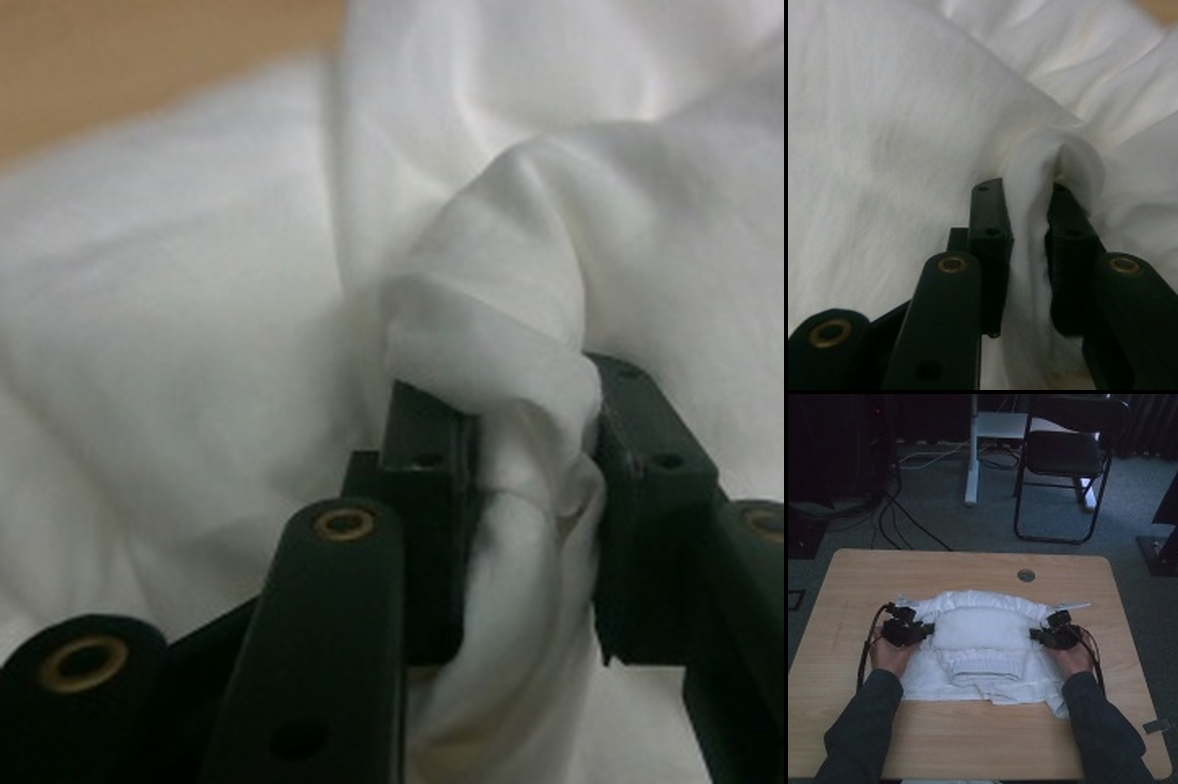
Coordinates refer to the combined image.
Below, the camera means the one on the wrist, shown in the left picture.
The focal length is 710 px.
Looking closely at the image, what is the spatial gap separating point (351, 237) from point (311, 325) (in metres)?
0.027

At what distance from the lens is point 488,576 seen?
0.085m

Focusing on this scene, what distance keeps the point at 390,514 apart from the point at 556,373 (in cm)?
3.1

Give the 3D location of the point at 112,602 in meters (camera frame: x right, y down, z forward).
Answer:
(-0.047, 0.036, 0.124)

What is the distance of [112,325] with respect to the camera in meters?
0.133

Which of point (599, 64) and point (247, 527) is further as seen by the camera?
point (599, 64)

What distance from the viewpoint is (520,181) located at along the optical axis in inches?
5.39

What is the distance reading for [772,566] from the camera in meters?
0.065

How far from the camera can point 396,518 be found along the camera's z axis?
0.250ft

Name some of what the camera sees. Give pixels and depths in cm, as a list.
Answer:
- white cloth [527,456]: 9.1 cm

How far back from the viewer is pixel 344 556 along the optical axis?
0.071 metres

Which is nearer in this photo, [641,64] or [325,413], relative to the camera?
[325,413]

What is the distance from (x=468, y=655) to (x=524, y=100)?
0.142m

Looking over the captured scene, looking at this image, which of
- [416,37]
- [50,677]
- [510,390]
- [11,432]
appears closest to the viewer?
[50,677]

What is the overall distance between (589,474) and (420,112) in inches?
4.58

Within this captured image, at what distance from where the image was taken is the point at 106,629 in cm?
6.7

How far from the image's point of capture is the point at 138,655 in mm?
64

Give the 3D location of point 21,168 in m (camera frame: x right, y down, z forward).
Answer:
(-0.080, -0.049, 0.160)
